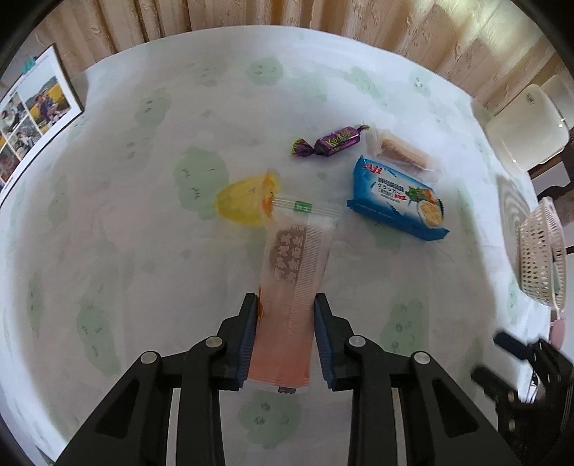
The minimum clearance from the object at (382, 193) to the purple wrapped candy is 2 centimetres.
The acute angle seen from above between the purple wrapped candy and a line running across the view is 24°.
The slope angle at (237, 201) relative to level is 37°.
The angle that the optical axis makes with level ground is 73°.
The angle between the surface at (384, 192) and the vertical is 84°.
